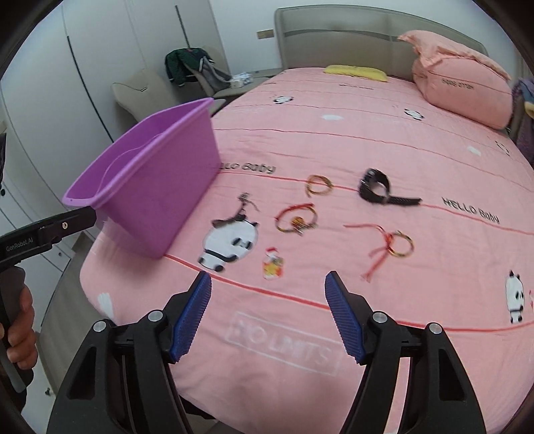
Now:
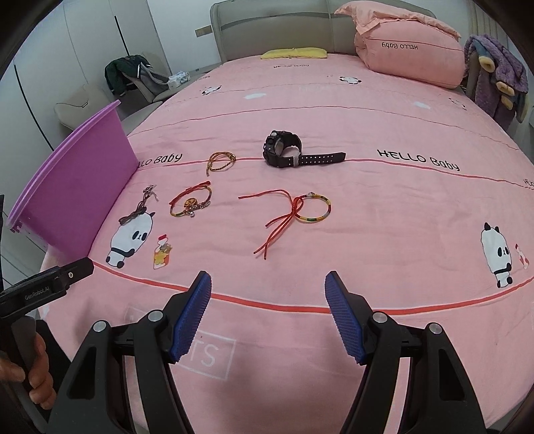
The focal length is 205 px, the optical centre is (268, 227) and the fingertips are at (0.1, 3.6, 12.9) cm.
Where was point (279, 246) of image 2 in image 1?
[378, 273]
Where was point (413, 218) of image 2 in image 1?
[464, 262]
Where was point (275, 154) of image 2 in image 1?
[372, 191]
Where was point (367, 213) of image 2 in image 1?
[436, 255]
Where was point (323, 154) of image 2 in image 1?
[407, 198]
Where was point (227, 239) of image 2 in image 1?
[337, 262]
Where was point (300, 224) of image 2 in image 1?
[392, 257]
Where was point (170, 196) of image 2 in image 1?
[271, 210]
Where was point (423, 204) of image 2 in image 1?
[472, 251]
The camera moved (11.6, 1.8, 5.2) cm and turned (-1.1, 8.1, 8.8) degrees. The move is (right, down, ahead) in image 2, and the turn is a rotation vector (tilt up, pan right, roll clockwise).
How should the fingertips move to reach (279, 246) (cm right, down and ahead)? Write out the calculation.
Match in image 1: (378, 273)
Lens distortion: too large to triangulate
Depth by eye ≈ 23.0 cm
Right of the camera = (x - centre x) · depth / focal length = (279 - 268) · 23.0 / 205 = 1.2 cm
Down from the camera = (y - centre y) · depth / focal length = (246 - 227) · 23.0 / 205 = 2.1 cm
From the fingertips = (right, down, depth) - fingertips = (1.2, 2.1, 23.0) - (0.1, 3.6, 12.9) = (1.1, -1.5, 10.1) cm
Would the fingertips close on that exact spot? no
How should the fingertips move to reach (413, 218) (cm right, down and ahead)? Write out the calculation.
Match in image 1: (464, 262)
Lens distortion: too large to triangulate
Depth by eye ≈ 22.1 cm
Right of the camera ≈ 19.2 cm
Down from the camera ≈ -1.2 cm
From the fingertips = (right, down, depth) - fingertips = (19.2, -1.2, 22.1) - (0.1, 3.6, 12.9) = (19.1, -4.8, 9.2) cm
Would the fingertips close on that exact spot? no
